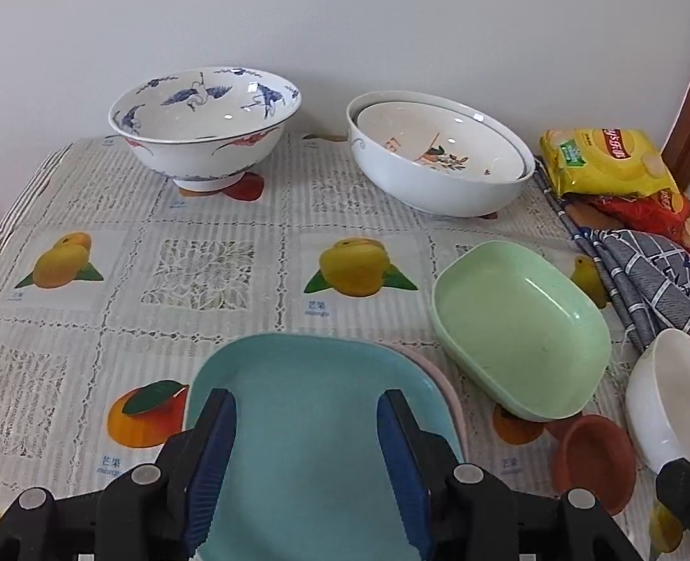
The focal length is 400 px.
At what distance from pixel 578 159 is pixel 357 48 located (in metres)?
0.29

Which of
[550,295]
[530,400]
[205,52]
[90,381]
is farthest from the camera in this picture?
[205,52]

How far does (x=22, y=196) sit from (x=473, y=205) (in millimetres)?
463

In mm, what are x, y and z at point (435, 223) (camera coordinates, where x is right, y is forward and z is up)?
(87, 366, 54)

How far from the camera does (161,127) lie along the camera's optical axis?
0.36m

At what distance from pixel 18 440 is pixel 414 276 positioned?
0.31 m

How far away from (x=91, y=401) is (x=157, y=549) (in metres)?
0.19

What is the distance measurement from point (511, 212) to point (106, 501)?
43.3 cm

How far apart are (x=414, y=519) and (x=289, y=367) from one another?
146mm

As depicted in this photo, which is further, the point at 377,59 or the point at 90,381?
the point at 377,59

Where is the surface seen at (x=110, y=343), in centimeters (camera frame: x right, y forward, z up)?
(-15.7, 23.0, -4.2)

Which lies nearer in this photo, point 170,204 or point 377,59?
point 170,204

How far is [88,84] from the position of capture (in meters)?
0.36

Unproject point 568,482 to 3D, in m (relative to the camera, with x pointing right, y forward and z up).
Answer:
(0.136, 0.183, -0.115)

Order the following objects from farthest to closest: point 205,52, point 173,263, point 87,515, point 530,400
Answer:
point 205,52, point 173,263, point 530,400, point 87,515

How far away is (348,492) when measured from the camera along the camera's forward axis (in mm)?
180

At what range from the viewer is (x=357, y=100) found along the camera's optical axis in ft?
1.26

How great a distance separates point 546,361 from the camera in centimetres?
27.5

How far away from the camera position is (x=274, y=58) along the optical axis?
0.39m

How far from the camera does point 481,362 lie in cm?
26.6

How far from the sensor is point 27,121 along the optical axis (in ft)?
1.20

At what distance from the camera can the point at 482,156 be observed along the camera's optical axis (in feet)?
1.36
